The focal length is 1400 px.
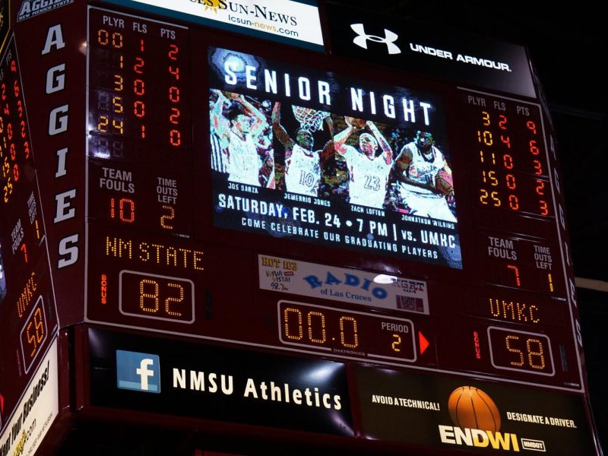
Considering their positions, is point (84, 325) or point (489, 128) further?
point (489, 128)

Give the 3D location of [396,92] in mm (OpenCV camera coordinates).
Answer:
(591, -868, 8969)

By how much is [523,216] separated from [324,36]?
1.73 meters

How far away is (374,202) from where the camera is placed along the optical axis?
27.2 feet

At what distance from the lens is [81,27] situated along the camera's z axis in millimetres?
8093

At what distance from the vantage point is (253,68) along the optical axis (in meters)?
8.49

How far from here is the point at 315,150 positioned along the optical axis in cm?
829

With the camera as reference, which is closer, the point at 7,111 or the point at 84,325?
the point at 84,325

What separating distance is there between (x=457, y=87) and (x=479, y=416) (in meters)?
2.37

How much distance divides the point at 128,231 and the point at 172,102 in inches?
37.5

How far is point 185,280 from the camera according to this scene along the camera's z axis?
752 centimetres

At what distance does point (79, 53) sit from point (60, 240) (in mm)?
1196

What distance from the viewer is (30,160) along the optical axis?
7.84 m

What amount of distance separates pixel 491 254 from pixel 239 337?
6.01ft

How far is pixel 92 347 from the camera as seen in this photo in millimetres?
7027

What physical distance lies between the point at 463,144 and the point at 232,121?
5.32 feet

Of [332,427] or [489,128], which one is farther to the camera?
[489,128]

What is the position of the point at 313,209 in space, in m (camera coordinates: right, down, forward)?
(0.05, -0.11, 8.09)

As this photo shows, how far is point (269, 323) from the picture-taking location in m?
7.66

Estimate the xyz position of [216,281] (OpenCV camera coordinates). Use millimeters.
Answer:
(-474, 292, 7625)

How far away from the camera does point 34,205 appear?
7.72m
